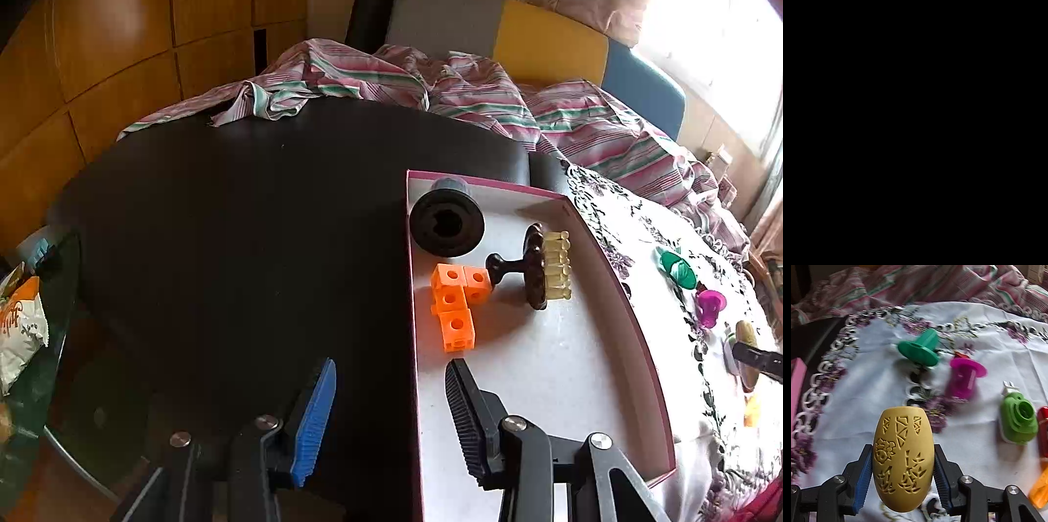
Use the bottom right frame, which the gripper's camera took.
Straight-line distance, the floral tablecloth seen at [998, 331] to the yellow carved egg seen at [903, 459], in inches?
13.4 in
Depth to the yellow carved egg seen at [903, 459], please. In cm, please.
9.6 cm
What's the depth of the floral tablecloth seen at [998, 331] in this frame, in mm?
281 mm
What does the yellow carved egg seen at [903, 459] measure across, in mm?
41 mm
